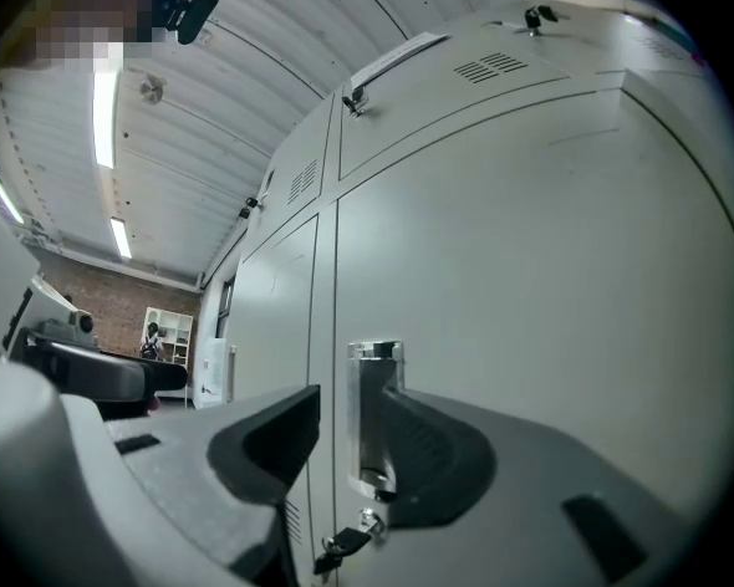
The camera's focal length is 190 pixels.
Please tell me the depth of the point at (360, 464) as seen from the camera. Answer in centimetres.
It's 9.5 cm away.
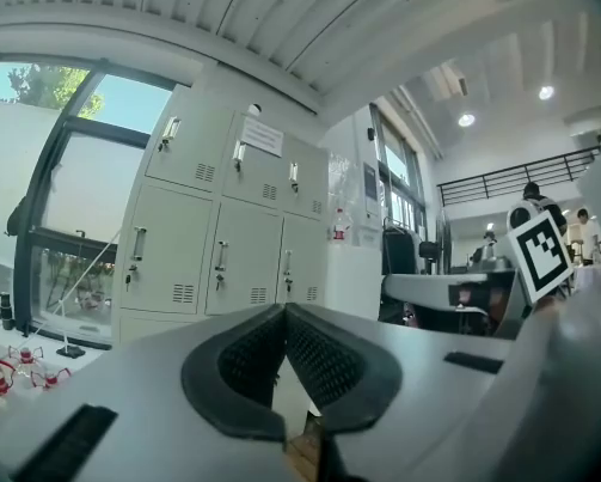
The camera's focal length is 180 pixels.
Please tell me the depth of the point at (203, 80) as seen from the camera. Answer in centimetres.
It's 91.7 cm away.
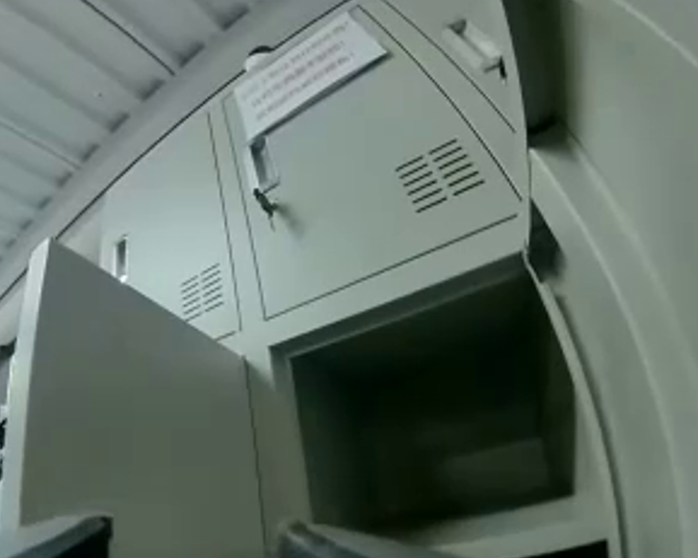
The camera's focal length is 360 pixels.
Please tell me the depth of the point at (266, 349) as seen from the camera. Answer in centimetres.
It's 36.0 cm away.
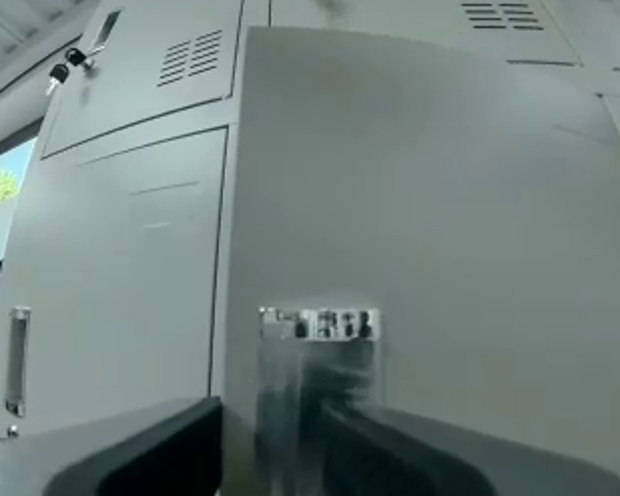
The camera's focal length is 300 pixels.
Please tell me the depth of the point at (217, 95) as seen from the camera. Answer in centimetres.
It's 23.6 cm away.
